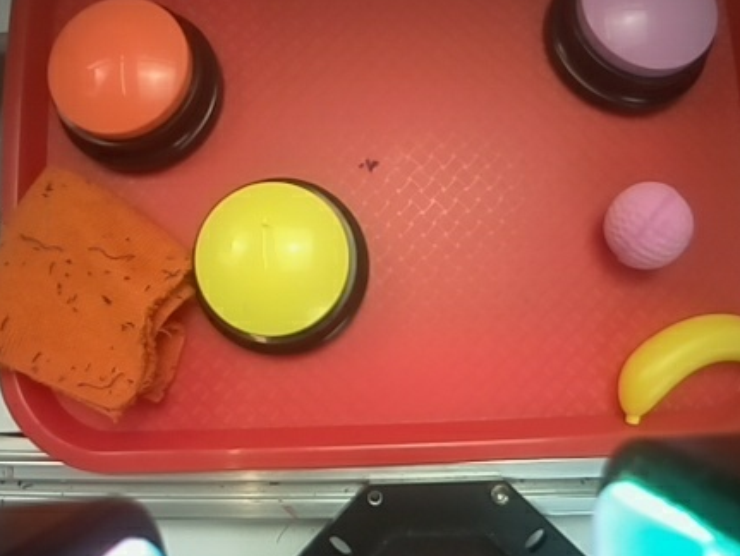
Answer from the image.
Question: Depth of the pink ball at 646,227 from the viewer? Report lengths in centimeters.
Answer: 26.1 cm.

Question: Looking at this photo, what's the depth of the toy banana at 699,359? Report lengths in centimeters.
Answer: 27.3 cm.

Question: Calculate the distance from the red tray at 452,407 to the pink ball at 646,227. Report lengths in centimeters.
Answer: 12.9 cm.

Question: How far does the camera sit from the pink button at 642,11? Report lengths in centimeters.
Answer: 27.9 cm.

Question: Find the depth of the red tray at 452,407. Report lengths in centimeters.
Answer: 29.1 cm.

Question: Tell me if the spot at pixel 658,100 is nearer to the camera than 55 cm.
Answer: Yep.

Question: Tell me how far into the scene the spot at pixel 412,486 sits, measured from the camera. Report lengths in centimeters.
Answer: 27.1 cm.

